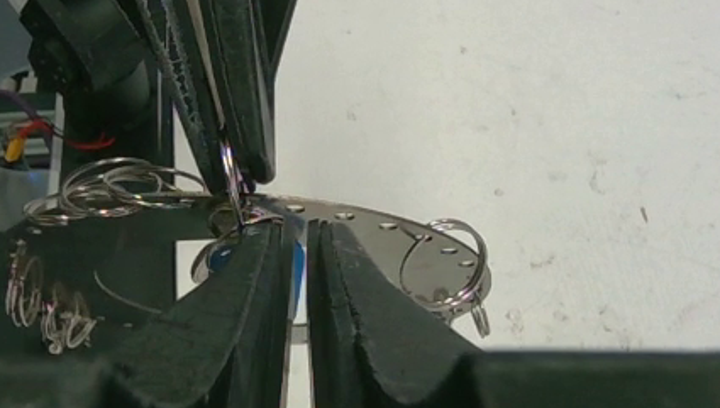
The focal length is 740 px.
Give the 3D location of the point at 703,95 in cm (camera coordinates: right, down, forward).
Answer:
(28.7, -9.1, 62.5)

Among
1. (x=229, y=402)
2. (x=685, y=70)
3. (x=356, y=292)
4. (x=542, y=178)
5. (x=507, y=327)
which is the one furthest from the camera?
(x=685, y=70)

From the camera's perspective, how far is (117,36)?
0.438 meters

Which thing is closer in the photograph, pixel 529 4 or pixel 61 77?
pixel 61 77

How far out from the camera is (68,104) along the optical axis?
514 millimetres

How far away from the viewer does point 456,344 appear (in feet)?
0.278

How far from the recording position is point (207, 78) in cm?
14.0

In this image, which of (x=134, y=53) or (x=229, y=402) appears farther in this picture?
(x=134, y=53)

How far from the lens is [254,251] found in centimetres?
12.1

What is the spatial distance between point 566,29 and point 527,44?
0.042 metres

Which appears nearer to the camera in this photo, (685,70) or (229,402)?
(229,402)

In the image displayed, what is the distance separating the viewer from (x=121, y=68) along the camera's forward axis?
454 mm

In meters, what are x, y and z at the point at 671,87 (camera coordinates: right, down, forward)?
(0.261, -0.099, 0.626)

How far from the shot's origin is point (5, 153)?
511mm

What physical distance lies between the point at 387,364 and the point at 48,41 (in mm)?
418

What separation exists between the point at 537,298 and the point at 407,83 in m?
0.198

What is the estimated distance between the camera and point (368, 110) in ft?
1.907

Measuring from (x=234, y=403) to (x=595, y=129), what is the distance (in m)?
0.563

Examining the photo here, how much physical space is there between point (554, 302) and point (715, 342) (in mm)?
111

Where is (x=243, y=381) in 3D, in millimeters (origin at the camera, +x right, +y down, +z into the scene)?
(-13, 20, 84)

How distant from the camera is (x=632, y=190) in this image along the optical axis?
1.883ft

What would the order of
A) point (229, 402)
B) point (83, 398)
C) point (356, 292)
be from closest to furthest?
1. point (83, 398)
2. point (229, 402)
3. point (356, 292)

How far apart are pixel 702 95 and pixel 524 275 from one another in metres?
0.241
